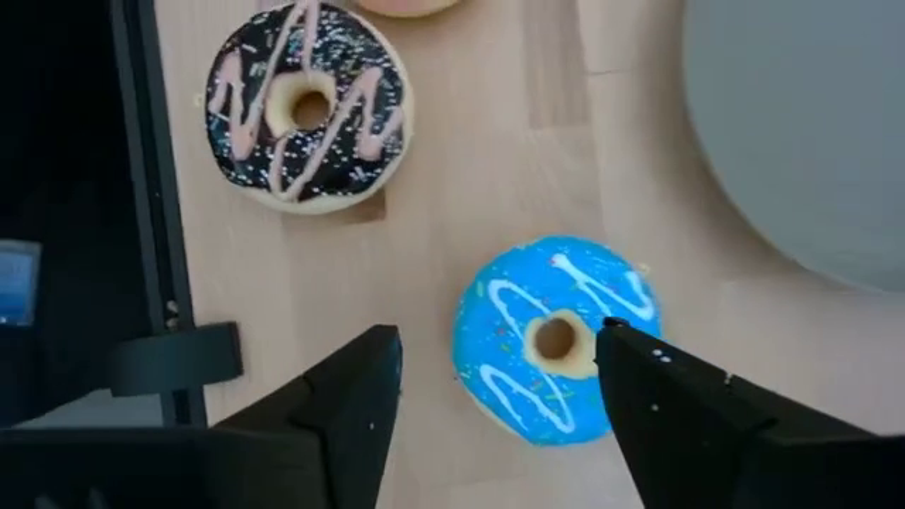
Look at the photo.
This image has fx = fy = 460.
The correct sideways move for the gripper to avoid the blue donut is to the left.
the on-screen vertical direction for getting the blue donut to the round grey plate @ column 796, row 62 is up
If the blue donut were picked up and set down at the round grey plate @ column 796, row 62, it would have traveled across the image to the right.
